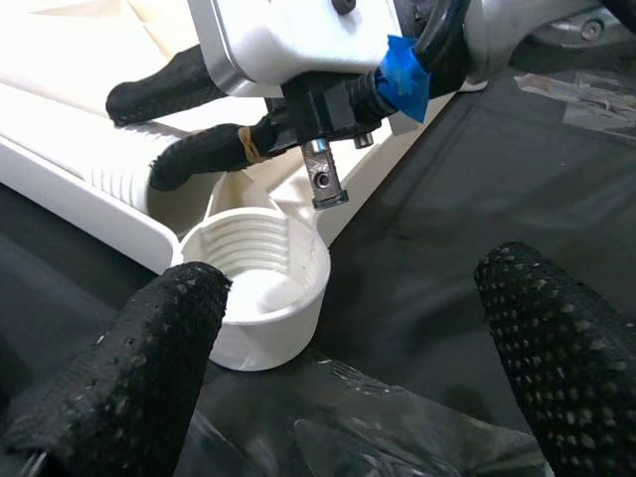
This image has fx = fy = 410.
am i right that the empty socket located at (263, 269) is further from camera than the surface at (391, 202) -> No
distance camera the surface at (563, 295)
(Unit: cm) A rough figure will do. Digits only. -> 7
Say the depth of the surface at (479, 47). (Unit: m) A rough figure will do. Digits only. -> 0.13
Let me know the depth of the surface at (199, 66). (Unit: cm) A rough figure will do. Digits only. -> 15
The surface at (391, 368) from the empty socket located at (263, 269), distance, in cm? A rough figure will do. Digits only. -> 8
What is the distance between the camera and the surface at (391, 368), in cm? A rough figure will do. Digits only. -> 19
